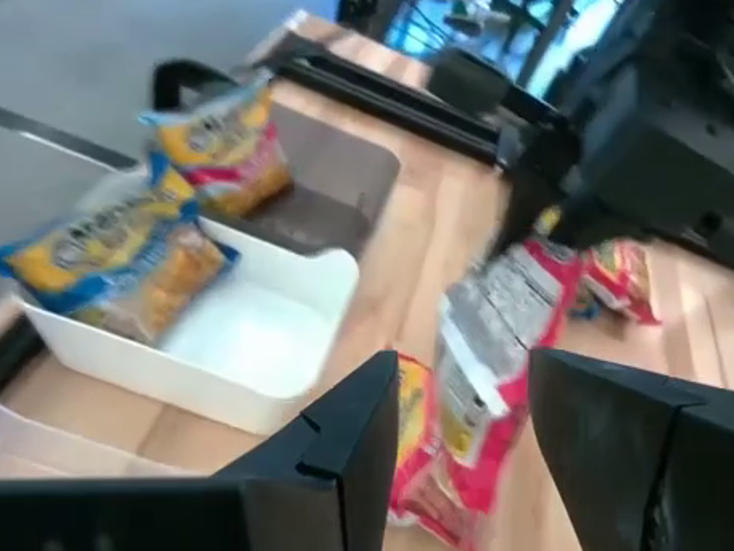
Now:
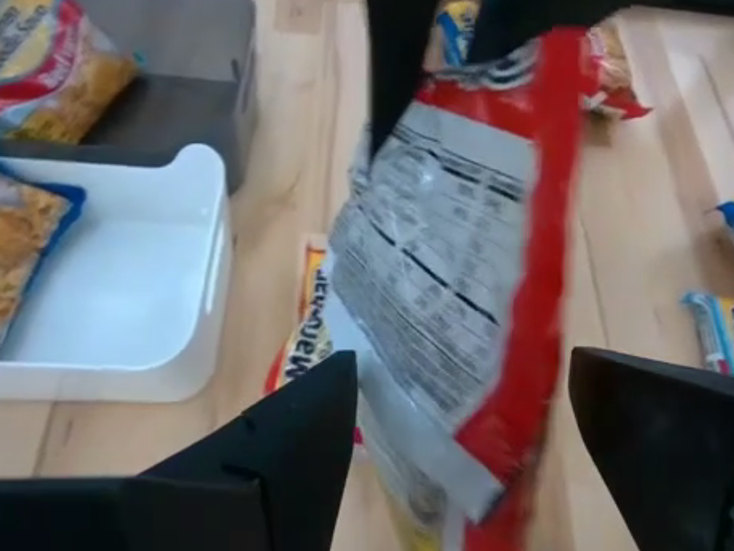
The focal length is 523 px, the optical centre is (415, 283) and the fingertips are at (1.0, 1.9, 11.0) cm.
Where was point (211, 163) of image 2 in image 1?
[347, 265]
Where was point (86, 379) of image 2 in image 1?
[221, 392]
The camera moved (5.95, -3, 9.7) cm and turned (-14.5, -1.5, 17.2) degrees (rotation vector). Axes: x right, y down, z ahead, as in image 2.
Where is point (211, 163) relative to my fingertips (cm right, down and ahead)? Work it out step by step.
Match in image 1: (347, 265)
Lens distortion: small
With the camera's turn undone = (347, 265) rotated by (14.5, 1.5, -17.2) degrees = (336, 151)
Disparity in x = 336 - 211 = 125 px
Pixels from centre = 336 - 415 = -79 px
Depth = (focal length * move right - pixels from centre * move ahead) / disparity = (523 * 5.95 - (-79) * 9.7) / 125 = (3111.85 - (-766.3)) / 125 = 3878.15 / 125 = 31.0 cm
Right of the camera = (x - centre x) * depth / focal length = (211 - 415) * 31.0 / 523 = -12.1 cm
Down from the camera = (y - centre y) * depth / focal length = (163 - 283) * 31.0 / 523 = -7.1 cm
From the fingertips = (right, down, depth) - fingertips = (-12.1, -7.1, 31.0) - (1.0, 1.9, 11.0) = (-13.1, -9.0, 20.0) cm
Is that point where the fingertips would close? no
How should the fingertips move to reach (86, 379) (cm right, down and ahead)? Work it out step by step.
Match in image 1: (221, 392)
Lens distortion: small
With the camera's turn undone = (221, 392) rotated by (14.5, 1.5, -17.2) degrees = (262, 308)
Disparity in x = 262 - 86 = 176 px
Pixels from centre = 262 - 415 = -153 px
Depth = (focal length * move right - pixels from centre * move ahead) / disparity = (523 * 5.95 - (-153) * 9.7) / 176 = (3111.85 - (-1484.1)) / 176 = 4595.95 / 176 = 26.1 cm
Right of the camera ~ -16.7 cm
Down from the camera ~ 4.8 cm
From the fingertips = (right, down, depth) - fingertips = (-16.7, 4.8, 26.1) - (1.0, 1.9, 11.0) = (-17.7, 2.9, 15.1) cm
Is that point where the fingertips would close? no
